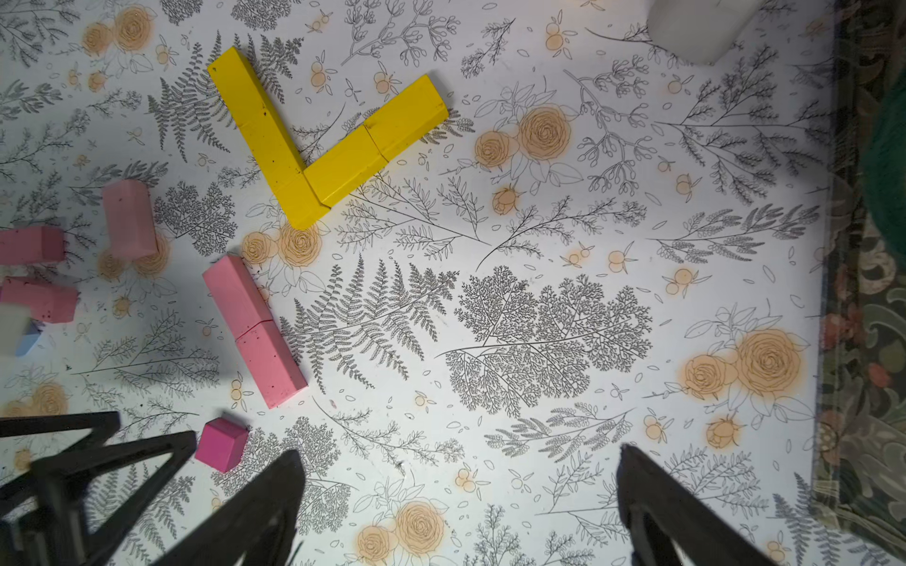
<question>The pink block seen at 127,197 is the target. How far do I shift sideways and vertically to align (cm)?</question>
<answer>left: 29.2 centimeters, up: 2.8 centimeters</answer>
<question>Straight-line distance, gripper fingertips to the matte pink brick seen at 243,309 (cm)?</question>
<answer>24.7 centimeters</answer>
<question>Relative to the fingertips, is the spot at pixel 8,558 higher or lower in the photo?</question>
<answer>lower</answer>
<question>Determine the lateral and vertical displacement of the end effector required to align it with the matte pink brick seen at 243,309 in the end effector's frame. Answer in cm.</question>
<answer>left: 17.9 centimeters, down: 4.7 centimeters</answer>
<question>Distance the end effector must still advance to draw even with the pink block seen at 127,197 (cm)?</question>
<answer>21.6 centimeters</answer>
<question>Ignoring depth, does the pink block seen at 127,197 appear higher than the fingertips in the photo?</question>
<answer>yes</answer>
